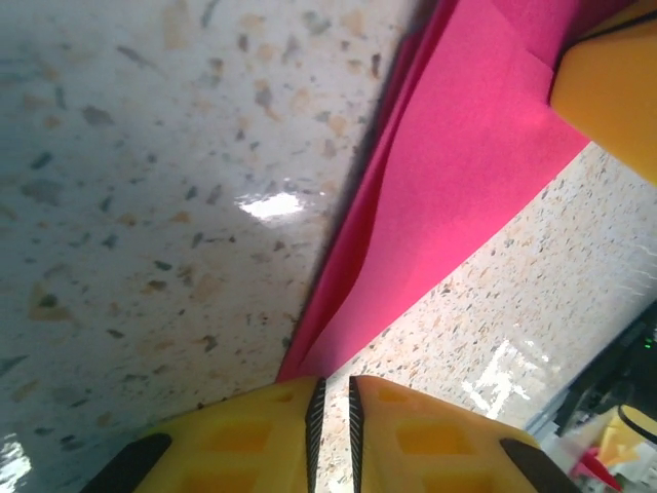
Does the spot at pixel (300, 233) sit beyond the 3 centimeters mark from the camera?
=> Yes.
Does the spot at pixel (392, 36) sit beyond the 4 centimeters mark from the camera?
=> Yes.
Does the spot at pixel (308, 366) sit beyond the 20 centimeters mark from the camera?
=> No.
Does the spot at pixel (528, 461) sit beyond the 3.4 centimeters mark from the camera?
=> Yes.
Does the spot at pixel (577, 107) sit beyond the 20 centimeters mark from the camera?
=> No.
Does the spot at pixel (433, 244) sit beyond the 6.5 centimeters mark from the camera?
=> Yes.
